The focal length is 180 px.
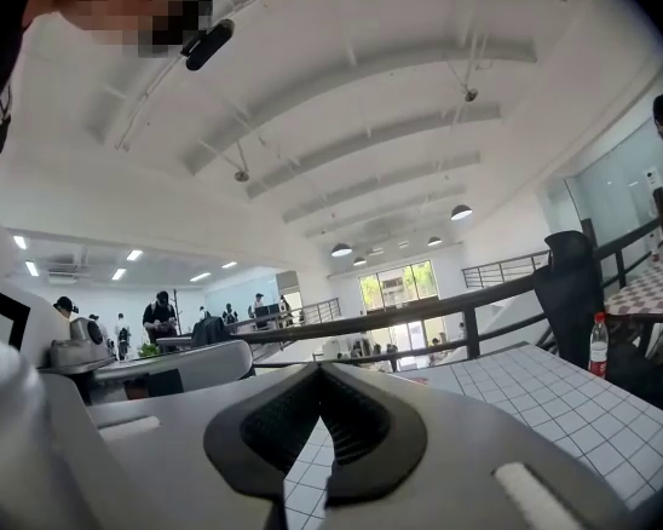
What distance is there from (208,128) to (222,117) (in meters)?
0.246

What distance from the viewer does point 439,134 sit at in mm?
2880

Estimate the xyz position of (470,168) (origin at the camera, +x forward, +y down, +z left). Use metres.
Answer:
(3.705, -2.416, -3.478)

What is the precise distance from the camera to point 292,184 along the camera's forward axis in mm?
3751

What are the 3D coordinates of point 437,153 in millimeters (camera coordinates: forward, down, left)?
(3444, -2501, -2376)

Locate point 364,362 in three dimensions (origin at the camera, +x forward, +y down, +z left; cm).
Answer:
(90.1, 52.0, -18.2)

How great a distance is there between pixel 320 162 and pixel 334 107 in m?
1.094

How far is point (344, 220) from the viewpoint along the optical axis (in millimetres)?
5547

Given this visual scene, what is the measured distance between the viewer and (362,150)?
301.8 centimetres

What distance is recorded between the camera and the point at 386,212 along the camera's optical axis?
5.207 m

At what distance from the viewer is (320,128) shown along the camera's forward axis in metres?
2.547

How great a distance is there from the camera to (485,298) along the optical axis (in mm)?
736

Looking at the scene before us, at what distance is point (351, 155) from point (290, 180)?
4.383 ft

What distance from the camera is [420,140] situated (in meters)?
3.053

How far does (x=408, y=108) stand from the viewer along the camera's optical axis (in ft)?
7.682

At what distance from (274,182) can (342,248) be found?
2082 millimetres
